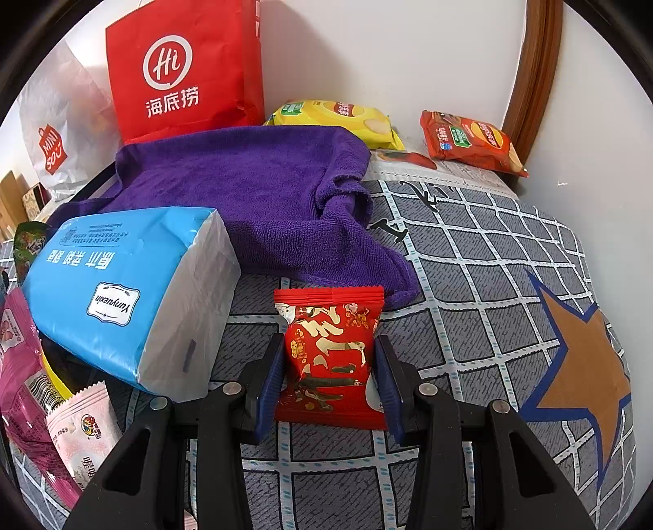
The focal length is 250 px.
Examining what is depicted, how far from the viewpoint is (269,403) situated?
0.250 ft

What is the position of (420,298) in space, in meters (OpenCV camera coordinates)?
(0.052, 0.012, 0.142)

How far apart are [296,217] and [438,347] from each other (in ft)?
0.429

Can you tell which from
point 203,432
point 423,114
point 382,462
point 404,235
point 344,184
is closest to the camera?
point 203,432

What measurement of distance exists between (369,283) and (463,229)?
11.6cm

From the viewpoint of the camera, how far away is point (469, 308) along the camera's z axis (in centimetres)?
14.1

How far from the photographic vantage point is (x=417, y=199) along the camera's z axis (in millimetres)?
212

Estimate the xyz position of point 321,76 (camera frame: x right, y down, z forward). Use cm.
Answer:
(-1.6, -32.6, 31.1)

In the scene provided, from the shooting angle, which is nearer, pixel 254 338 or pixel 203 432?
pixel 203 432

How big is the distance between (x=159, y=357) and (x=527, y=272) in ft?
0.808

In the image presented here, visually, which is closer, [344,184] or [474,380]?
[474,380]

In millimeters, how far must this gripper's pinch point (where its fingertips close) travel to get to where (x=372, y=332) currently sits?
27

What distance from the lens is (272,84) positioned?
31.5cm

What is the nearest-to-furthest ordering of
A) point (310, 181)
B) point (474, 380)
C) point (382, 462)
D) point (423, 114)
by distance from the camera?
point (382, 462)
point (474, 380)
point (310, 181)
point (423, 114)

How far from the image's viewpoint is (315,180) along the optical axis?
0.214m

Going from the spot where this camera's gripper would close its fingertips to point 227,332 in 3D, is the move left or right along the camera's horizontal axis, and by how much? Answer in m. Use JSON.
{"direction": "left", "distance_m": 0.057}

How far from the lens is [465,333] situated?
0.129 meters

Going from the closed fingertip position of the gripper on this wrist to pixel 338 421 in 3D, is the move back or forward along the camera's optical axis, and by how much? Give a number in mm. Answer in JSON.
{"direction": "back", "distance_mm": 33}

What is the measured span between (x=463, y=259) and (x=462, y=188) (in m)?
0.110

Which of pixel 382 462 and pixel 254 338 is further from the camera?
pixel 254 338

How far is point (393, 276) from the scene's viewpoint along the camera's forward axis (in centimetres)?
14.0

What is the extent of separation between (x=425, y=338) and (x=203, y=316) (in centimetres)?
11.2

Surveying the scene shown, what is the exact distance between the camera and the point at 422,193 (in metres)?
0.218

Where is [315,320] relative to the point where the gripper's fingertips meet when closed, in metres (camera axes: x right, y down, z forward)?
(-0.008, -0.018, -0.021)

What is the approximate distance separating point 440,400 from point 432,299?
3.20 inches

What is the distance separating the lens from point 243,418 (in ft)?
0.215

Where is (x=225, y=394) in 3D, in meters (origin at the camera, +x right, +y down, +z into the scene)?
(-0.035, 0.038, 0.071)
